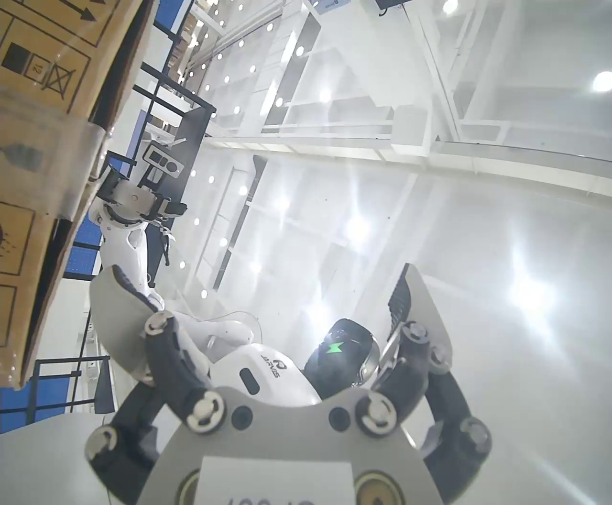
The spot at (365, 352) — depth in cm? 65.3 cm.
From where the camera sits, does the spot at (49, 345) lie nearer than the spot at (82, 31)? No.
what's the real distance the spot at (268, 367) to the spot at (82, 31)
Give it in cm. 55.1 cm.
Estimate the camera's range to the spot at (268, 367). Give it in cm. 51.1 cm.
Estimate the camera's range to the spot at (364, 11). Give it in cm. 282.0 cm.
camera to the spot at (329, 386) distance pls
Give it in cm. 62.4 cm.
